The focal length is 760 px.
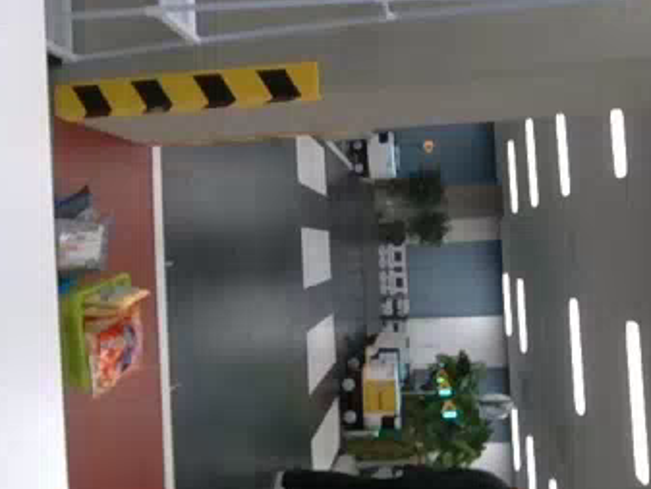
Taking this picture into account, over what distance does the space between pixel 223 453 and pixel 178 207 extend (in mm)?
1344

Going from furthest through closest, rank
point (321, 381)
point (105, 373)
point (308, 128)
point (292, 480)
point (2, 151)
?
point (321, 381) → point (292, 480) → point (308, 128) → point (105, 373) → point (2, 151)

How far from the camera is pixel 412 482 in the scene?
5.142 meters

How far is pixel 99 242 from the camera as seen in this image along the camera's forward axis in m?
2.134

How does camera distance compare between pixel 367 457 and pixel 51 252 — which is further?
pixel 367 457

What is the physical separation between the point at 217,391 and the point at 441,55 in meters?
2.340

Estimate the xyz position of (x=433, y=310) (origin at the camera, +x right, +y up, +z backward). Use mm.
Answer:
(1599, -967, -11484)

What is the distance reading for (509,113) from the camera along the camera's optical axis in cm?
266.9

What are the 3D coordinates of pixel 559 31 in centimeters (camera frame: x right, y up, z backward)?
(61.7, 56.4, -200.8)

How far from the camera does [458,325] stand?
11464mm

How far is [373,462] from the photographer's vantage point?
8654 millimetres

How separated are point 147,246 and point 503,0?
5.414ft

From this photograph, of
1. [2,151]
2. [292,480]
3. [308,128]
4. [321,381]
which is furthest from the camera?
[321,381]

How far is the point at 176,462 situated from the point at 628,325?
434.7cm

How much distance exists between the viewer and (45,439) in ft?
1.666

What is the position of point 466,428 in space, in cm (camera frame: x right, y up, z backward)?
(166.8, -217.6, -925.4)

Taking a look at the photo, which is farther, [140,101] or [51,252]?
[140,101]

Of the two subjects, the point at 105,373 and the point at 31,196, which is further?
the point at 105,373

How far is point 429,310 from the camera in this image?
11.514 meters

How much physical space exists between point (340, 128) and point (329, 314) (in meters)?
5.608

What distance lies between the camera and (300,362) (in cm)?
634.3

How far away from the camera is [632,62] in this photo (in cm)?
203.5

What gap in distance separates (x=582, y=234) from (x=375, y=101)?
20.700 ft
